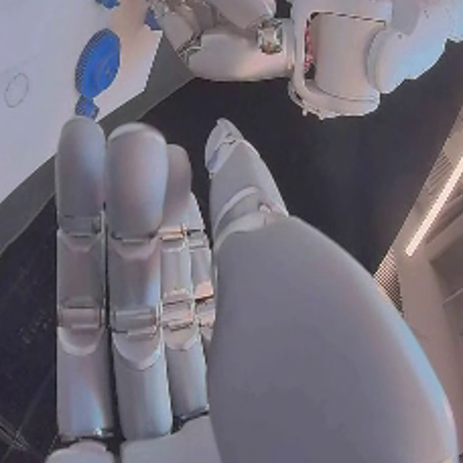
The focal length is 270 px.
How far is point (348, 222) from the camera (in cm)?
130.2
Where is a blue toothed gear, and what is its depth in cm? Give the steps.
Position in the image: (98, 68)
Edges: (88, 95), (109, 32)
Apparent span = √((109 - 88)² + (95 - 32)²) = 66 px
Actual span ≈ 5.6 cm
Depth = focal length × actual span / apparent span = 270 × 5.6 / 66 = 22.9 cm
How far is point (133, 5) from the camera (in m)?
0.235
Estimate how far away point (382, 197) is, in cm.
126.4
